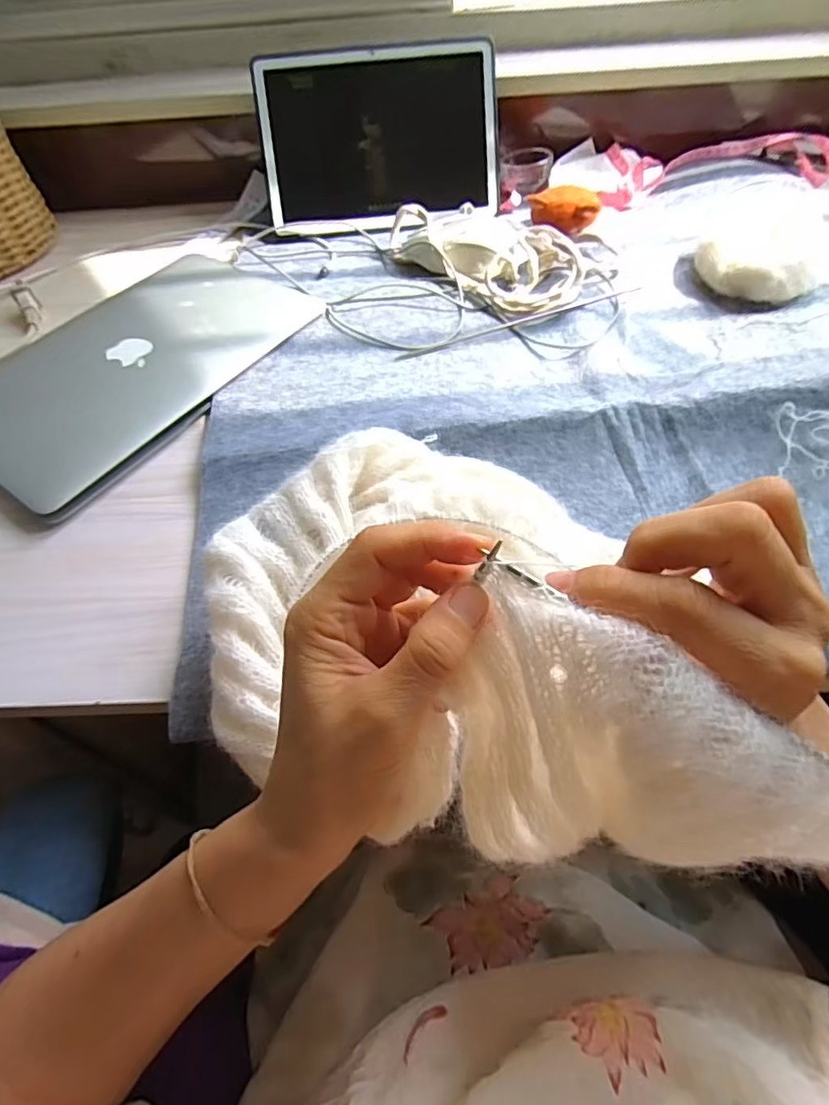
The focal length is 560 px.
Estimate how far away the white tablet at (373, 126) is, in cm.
57.7
